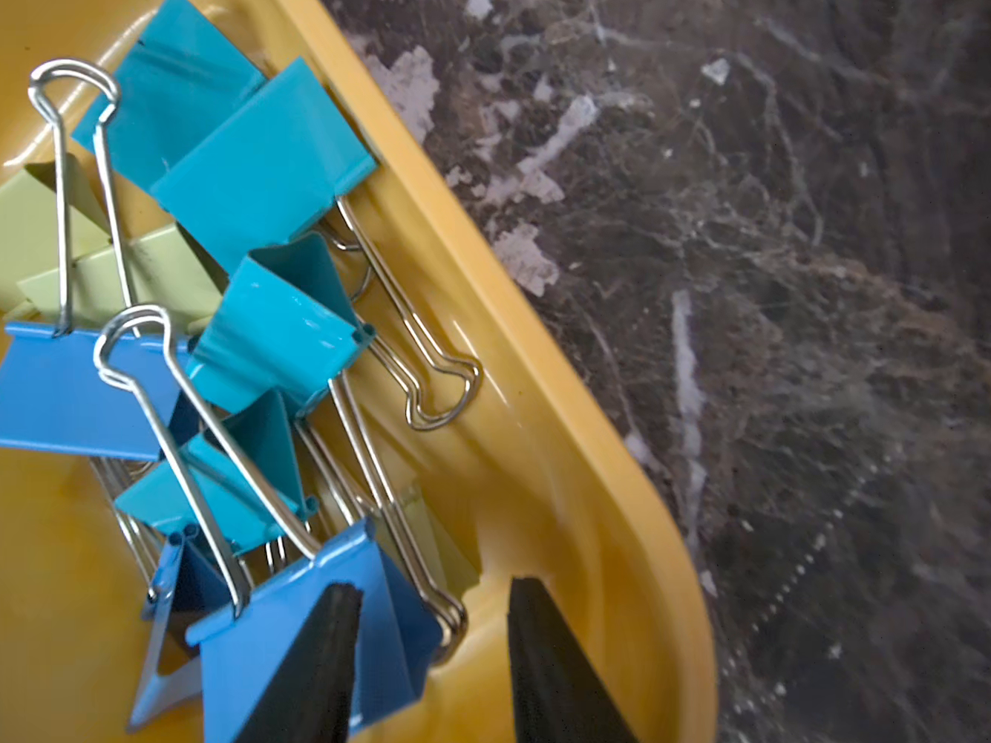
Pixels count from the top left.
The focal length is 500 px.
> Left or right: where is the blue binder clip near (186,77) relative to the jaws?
left
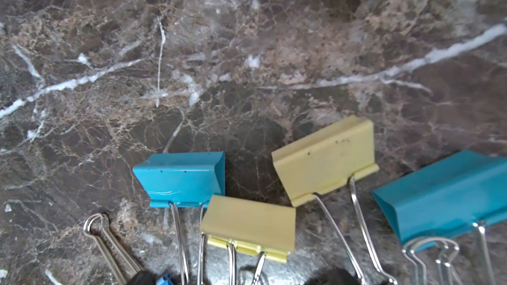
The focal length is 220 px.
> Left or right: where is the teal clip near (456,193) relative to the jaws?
right
